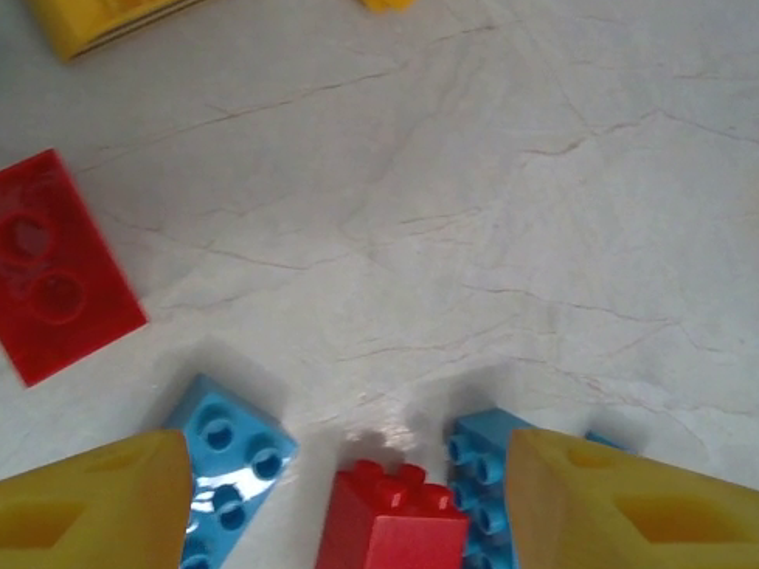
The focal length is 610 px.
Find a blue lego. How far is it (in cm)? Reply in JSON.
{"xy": [227, 461], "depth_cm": 16.3}
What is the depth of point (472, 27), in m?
0.208
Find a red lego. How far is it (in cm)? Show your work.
Pixel: (390, 541)
Edges: (323, 529), (464, 543)
Apparent span = √((464 − 323)² + (543 − 529)²) = 142 px
Real span ≈ 4.3 cm
Depth = focal length × real span / apparent span = 610 × 4.3 / 142 = 18.5 cm
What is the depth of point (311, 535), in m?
0.193
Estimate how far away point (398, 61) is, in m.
0.198
